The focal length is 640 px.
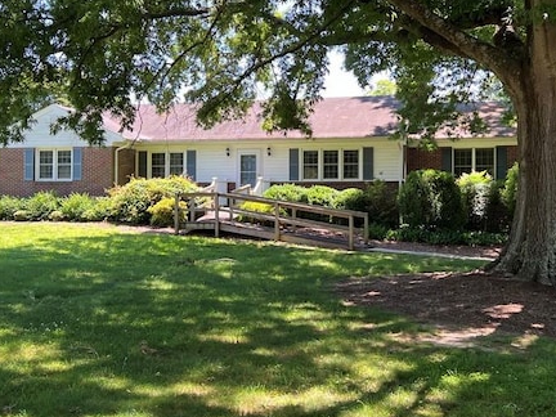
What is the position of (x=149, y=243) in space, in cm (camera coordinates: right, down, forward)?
(-307, 84, 1541)

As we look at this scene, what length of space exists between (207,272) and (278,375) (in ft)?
19.3

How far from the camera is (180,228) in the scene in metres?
19.2

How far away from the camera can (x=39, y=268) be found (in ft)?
35.7

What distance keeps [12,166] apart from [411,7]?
23538 millimetres

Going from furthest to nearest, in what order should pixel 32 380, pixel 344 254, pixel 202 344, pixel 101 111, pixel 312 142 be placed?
pixel 312 142 > pixel 344 254 > pixel 101 111 > pixel 202 344 > pixel 32 380

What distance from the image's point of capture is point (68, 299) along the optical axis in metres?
8.39

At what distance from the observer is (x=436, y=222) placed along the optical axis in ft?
61.7

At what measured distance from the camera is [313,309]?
8.05 meters

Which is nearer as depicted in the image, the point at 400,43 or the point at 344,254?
the point at 400,43

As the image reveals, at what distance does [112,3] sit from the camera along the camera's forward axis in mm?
8309

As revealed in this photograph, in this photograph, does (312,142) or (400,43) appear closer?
(400,43)

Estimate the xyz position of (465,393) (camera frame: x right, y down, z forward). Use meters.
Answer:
(1.41, 1.38, 4.85)

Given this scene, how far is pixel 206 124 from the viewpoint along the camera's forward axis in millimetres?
14323

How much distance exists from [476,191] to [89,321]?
14.6 m

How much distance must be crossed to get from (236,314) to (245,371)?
2.24 metres

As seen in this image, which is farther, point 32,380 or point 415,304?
point 415,304

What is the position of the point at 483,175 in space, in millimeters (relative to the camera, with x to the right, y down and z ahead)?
(6591, -1057, 20410)

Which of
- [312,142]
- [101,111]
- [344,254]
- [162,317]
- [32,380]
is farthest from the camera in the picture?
[312,142]

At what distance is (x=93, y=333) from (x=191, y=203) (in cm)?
1215

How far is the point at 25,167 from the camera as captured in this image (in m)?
27.9

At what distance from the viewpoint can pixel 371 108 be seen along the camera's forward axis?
88.7 ft

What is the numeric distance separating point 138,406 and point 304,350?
200 cm
